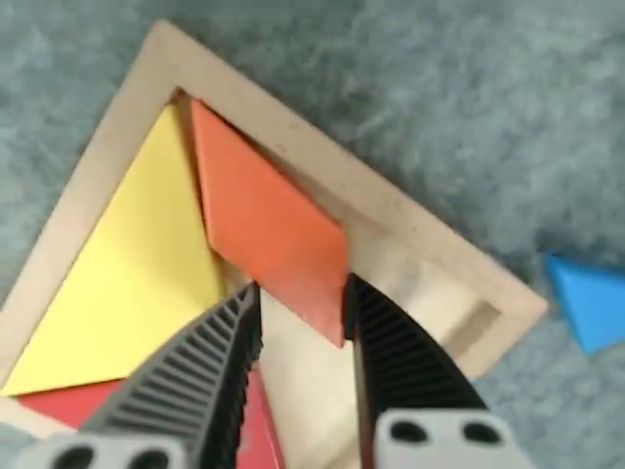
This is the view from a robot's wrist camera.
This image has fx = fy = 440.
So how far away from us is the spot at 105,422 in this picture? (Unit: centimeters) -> About 7.8cm
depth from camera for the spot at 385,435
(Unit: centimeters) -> About 7.1cm
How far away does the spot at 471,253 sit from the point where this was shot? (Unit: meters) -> About 0.111m
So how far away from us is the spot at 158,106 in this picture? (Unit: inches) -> About 3.8in
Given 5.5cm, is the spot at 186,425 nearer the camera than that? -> No
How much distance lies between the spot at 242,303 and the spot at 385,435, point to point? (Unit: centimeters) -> About 4.8cm
